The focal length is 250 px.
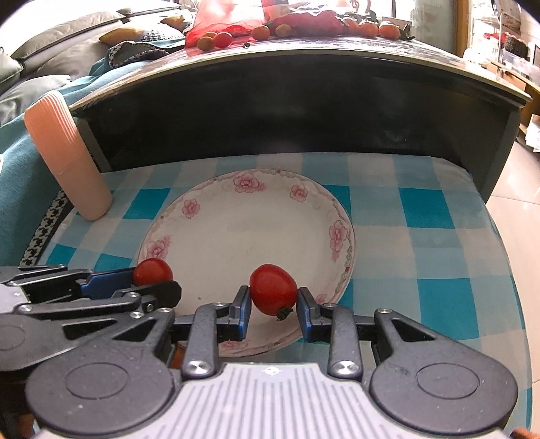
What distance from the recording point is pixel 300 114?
0.259 m

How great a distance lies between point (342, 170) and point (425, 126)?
120 mm

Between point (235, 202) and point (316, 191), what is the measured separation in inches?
3.29

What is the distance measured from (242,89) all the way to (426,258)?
25.2 centimetres

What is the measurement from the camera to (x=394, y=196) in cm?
24.5

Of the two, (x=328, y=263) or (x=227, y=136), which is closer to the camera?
(x=328, y=263)

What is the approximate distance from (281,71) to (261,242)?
0.175m

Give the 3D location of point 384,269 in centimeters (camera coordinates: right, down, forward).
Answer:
(9.6, 2.9, 19.8)

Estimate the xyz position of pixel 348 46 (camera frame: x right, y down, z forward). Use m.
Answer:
(0.080, -0.196, 0.198)

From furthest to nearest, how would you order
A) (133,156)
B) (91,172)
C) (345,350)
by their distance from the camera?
(133,156), (91,172), (345,350)

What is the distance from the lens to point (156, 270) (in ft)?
0.527

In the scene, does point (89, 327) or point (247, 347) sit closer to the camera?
point (89, 327)

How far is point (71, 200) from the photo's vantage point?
260 millimetres

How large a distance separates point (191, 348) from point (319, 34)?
1.519ft

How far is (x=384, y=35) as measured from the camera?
0.357 meters

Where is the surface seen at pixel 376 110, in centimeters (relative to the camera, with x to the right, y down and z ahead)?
(11.6, -13.7, 23.7)

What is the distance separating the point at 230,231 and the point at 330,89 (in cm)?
18.0

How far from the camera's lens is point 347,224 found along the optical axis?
0.625 feet

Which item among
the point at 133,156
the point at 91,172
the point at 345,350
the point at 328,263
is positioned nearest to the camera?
the point at 345,350

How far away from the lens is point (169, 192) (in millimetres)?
306

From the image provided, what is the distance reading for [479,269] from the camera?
17.3 cm

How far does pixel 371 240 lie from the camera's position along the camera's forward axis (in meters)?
0.217

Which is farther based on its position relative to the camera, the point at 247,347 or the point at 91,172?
the point at 91,172
